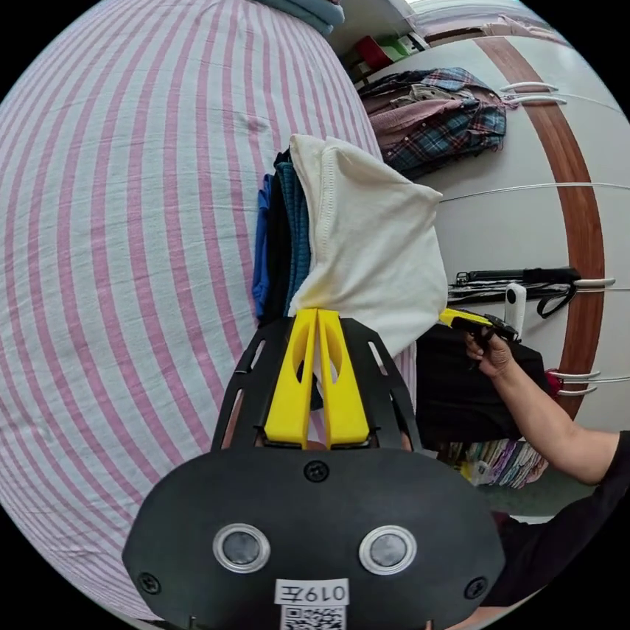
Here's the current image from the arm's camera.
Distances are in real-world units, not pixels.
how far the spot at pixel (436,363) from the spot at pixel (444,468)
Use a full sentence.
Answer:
distance from the spot at pixel (436,363) to the spot at pixel (444,468) is roughly 87.7 centimeters
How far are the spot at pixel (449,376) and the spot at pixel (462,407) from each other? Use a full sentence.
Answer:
Measured point to point, the spot at pixel (449,376) and the spot at pixel (462,407) are 17.5 centimeters apart.
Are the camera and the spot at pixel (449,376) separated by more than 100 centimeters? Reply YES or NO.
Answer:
NO
